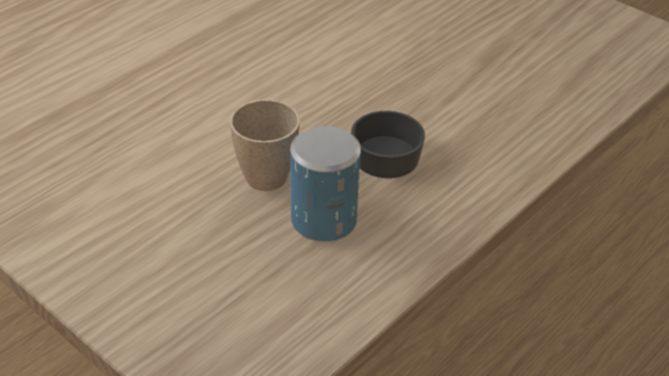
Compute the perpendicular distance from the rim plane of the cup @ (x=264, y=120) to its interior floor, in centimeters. 8.3 cm.
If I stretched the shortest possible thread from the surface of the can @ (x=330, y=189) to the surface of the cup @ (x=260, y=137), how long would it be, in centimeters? 2.3 cm.
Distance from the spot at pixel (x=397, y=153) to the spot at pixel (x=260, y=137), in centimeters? 16.8 cm.
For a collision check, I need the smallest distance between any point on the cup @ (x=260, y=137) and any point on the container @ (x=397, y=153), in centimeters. 7.0 cm.
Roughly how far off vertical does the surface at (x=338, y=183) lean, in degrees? 0 deg.
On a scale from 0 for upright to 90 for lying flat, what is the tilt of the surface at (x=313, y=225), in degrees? 0 deg.
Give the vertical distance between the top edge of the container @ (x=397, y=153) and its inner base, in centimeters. 3.4 cm.
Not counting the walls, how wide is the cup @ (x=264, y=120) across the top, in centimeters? 7.3 cm.
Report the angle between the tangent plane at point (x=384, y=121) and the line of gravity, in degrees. 7 deg.
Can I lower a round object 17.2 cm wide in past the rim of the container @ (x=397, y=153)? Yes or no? No.
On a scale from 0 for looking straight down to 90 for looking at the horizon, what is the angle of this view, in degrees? 48 deg.
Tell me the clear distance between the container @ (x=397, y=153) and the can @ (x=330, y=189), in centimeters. 5.5 cm.
